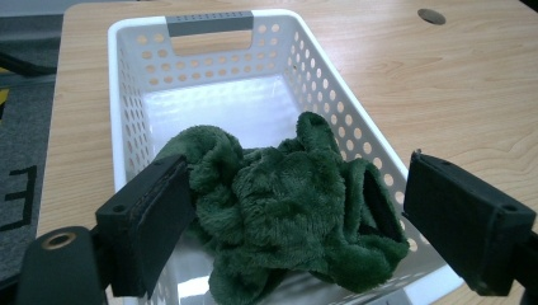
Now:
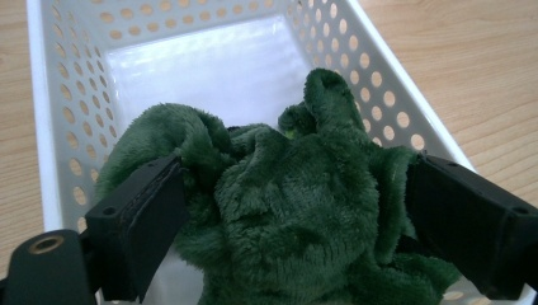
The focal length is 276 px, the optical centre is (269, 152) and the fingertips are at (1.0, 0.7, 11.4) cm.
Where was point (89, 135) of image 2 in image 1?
[130, 151]
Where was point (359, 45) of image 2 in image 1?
[336, 96]
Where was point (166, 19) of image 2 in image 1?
[193, 73]
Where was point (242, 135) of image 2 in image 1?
[250, 153]
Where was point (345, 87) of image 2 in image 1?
[327, 126]
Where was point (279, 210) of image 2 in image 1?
[278, 191]
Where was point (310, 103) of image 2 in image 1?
[300, 135]
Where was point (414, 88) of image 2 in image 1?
[373, 125]
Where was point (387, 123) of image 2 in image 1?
[357, 152]
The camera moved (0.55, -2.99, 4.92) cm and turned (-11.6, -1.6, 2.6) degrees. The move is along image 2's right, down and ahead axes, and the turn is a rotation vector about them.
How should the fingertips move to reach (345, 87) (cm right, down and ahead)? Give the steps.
Match in image 1: (327, 126)
Lens distortion: small
Corrected for the turn = (327, 126) rotated by (11.6, 1.6, -2.6) degrees = (335, 64)
Shift in y = 64 - 87 = -23 px
Pixels from centre = 64 - 152 = -88 px
Depth = (focal length * move down - pixels from centre * move ahead) / shift = (276 * (-2.99) - (-88) * 4.92) / (-23) = (-825.24 - (-432.96)) / (-23) = -392.28 / (-23) = 17.1 cm
Right of the camera = (x - centre x) * depth / focal length = (345 - 269) * 17.1 / 276 = 4.7 cm
Down from the camera = (y - centre y) * depth / focal length = (87 - 152) * 17.1 / 276 = -4.0 cm
Offset = (right, down, depth) - fingertips = (4.7, -4.0, 17.1) - (1.0, 0.7, 11.4) = (3.7, -4.7, 5.7) cm
Would the fingertips close on that exact spot? no
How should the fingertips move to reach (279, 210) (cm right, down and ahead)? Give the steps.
Match in image 1: (278, 191)
Lens distortion: small
Corrected for the turn = (278, 191) rotated by (11.6, 1.6, -2.6) degrees = (286, 134)
Shift in y = 134 - 210 = -76 px
Pixels from centre = 134 - 152 = -18 px
Depth = (focal length * move down - pixels from centre * move ahead) / shift = (276 * (-2.99) - (-18) * 4.92) / (-76) = (-825.24 - (-88.56)) / (-76) = -736.68 / (-76) = 9.7 cm
Right of the camera = (x - centre x) * depth / focal length = (279 - 269) * 9.7 / 276 = 0.4 cm
Down from the camera = (y - centre y) * depth / focal length = (210 - 152) * 9.7 / 276 = 2.0 cm
Offset = (right, down, depth) - fingertips = (0.4, 2.0, 9.7) - (1.0, 0.7, 11.4) = (-0.6, 1.3, -1.7) cm
Would the fingertips close on that exact spot? yes
